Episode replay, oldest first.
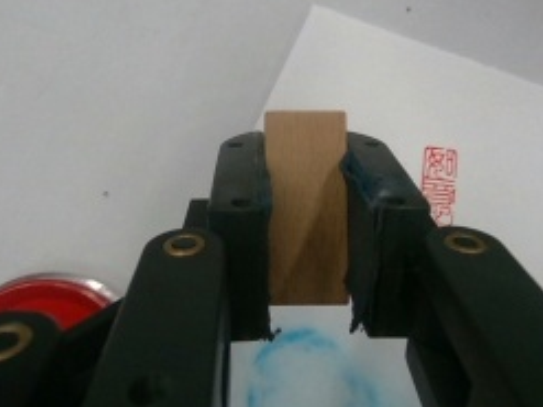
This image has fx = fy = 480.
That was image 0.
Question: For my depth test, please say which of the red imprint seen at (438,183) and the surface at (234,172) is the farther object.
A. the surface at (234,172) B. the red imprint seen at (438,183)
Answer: B. the red imprint seen at (438,183)

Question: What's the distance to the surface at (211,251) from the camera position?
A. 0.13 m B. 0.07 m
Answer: B. 0.07 m

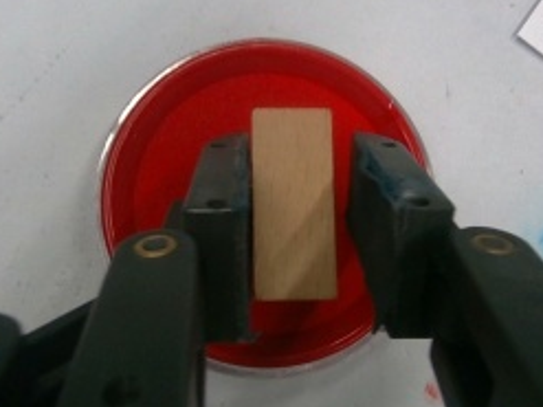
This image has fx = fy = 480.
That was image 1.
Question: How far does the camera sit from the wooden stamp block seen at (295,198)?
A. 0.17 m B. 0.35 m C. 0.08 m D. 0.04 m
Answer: C. 0.08 m

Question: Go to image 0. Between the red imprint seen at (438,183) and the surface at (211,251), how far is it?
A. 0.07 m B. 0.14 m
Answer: B. 0.14 m

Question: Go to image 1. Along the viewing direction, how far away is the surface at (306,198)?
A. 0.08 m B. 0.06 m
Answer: A. 0.08 m

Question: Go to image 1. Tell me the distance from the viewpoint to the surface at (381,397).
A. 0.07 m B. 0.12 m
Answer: B. 0.12 m

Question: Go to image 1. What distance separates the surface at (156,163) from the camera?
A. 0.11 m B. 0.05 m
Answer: A. 0.11 m

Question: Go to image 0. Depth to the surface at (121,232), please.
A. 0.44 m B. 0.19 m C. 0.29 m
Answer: B. 0.19 m

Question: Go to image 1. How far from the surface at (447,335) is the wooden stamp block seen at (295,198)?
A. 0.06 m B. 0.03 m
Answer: B. 0.03 m

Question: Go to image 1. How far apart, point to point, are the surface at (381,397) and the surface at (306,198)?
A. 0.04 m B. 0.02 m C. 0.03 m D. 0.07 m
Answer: D. 0.07 m

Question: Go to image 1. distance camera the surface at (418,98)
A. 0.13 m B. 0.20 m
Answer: A. 0.13 m

